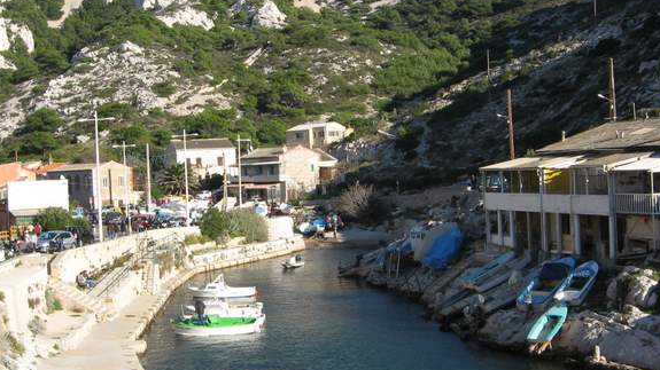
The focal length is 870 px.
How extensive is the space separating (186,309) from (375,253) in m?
20.3

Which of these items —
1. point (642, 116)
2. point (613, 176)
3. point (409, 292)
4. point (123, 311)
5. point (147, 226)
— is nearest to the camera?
point (613, 176)

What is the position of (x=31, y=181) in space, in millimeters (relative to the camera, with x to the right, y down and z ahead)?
(-24145, -279, 69489)

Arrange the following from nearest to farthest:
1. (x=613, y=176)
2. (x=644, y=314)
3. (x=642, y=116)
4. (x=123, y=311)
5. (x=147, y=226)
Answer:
(x=644, y=314) < (x=613, y=176) < (x=123, y=311) < (x=642, y=116) < (x=147, y=226)

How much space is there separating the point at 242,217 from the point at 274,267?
12433 millimetres

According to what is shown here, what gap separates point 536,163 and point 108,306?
2043 cm

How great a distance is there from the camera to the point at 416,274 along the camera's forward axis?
1958 inches

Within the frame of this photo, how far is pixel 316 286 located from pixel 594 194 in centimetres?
2045

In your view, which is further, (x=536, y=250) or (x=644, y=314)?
(x=536, y=250)

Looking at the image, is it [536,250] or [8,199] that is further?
[8,199]

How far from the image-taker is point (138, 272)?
46.9 m

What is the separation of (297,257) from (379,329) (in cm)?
2618

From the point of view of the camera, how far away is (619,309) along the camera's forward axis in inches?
1174

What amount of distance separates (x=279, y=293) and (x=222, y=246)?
21.1m

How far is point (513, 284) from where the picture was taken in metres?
37.0

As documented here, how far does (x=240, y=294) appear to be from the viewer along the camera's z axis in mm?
41389

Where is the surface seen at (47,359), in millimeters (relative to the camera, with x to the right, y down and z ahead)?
(-8769, 5422, 26688)

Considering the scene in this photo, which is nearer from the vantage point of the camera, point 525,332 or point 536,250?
point 525,332

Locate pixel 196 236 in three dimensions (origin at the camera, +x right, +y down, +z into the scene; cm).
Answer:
(-1041, 404, 6774)

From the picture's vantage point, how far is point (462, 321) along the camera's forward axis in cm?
3685

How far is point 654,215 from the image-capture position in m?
33.2

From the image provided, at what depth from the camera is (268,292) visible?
50.2 m

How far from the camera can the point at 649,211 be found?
32.8m
